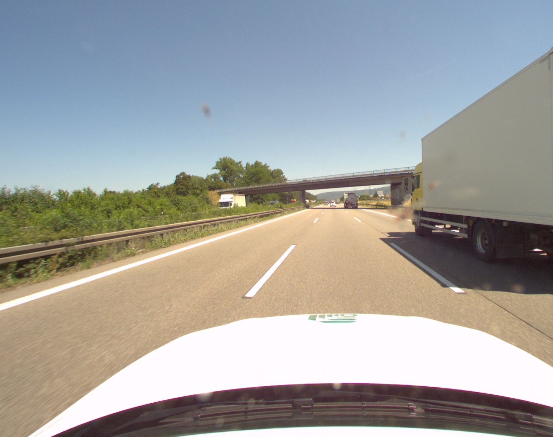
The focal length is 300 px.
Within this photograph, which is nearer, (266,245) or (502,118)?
(502,118)

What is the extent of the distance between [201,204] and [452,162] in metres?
73.8

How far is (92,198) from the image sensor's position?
1720 inches

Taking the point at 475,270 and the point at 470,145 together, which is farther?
the point at 470,145

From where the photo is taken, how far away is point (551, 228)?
5218 mm

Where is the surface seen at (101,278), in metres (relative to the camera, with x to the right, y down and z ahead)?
(-3.49, 1.18, 7.04)

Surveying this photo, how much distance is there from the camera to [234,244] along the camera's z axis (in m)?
11.6

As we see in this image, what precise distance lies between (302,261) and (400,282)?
2.90 metres

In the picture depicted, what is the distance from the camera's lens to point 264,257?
8858mm

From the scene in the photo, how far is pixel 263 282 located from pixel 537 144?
219 inches

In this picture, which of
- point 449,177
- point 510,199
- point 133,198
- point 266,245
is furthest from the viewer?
point 133,198

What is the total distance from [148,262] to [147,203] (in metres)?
51.1

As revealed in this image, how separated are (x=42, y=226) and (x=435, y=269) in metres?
10.1

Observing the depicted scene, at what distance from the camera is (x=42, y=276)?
770 centimetres

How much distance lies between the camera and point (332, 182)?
66.8 m

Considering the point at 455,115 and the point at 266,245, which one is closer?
the point at 455,115

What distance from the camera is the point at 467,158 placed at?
7.17 metres

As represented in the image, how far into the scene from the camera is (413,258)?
7466mm

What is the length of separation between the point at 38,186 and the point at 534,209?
4902 cm

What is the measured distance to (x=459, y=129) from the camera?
7.58m

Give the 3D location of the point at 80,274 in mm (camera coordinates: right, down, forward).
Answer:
(-4209, 1198, 7658)

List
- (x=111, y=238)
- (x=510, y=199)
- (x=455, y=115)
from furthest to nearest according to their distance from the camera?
(x=111, y=238)
(x=455, y=115)
(x=510, y=199)

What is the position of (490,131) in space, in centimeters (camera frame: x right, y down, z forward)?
(481, -192, 598)
